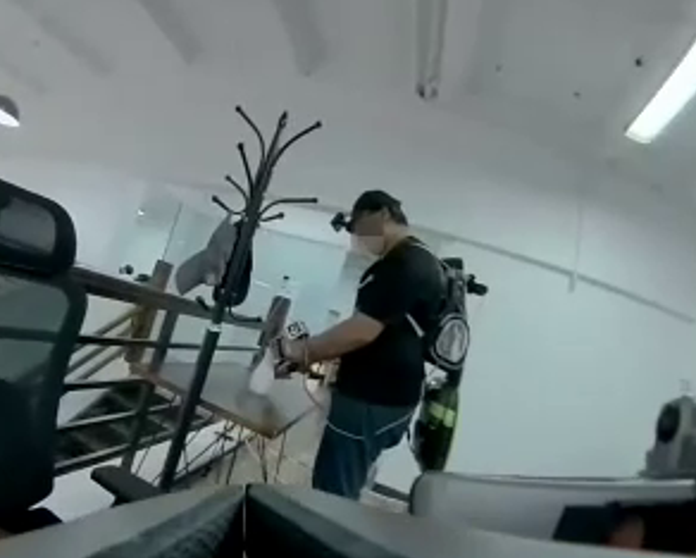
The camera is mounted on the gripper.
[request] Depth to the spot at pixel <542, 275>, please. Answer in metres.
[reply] 2.922
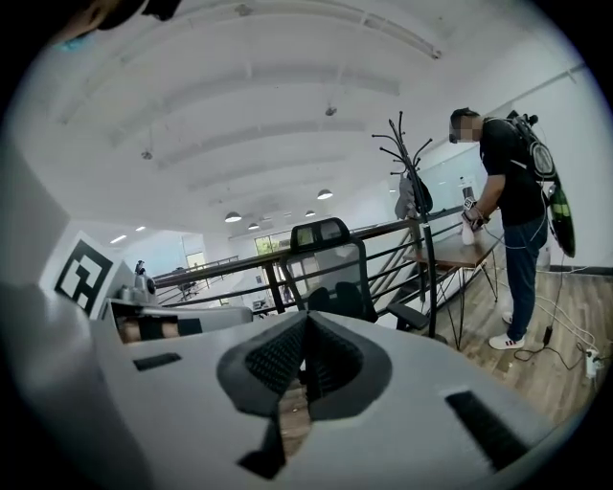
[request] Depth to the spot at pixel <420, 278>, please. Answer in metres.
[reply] 1.223
